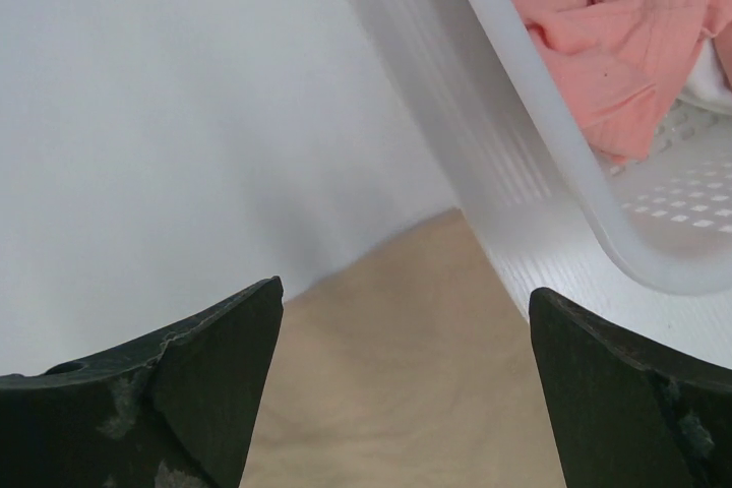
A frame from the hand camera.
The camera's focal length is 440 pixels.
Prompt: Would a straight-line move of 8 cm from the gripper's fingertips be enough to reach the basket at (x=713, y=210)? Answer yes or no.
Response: no

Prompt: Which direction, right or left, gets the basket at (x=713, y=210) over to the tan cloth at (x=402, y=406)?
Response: left

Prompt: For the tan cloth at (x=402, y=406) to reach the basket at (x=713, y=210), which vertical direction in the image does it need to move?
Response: up

